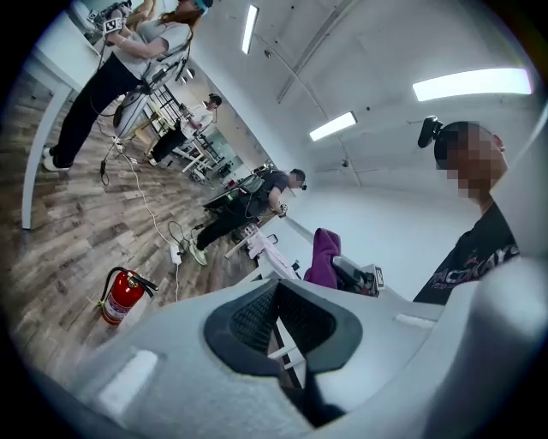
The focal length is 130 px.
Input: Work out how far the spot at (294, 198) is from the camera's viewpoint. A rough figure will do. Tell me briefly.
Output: Approximately 4.1 m.
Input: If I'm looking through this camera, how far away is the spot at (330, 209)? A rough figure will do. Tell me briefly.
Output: 2.7 m from the camera.
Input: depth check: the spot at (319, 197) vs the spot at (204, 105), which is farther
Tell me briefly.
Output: The spot at (319, 197), by depth.
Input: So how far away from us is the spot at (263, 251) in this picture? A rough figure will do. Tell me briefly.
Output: Somewhere near 1.4 m.
